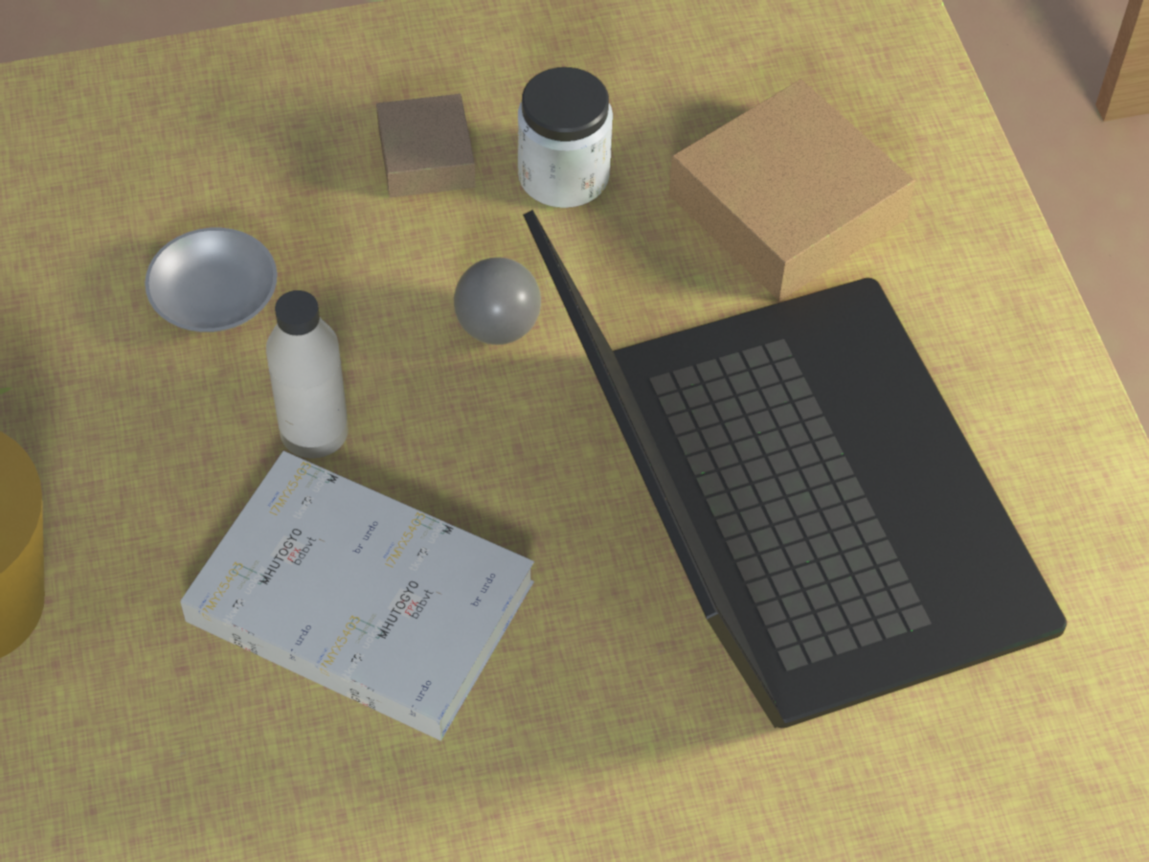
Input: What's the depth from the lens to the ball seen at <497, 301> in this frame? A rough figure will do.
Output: 1.6 metres.
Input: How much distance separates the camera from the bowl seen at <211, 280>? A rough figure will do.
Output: 1.7 metres.
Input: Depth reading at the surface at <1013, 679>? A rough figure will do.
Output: 1.5 metres.
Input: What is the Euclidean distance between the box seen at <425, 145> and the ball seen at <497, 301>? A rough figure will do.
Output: 0.2 metres.
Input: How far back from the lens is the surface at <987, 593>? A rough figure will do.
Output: 1.6 metres.
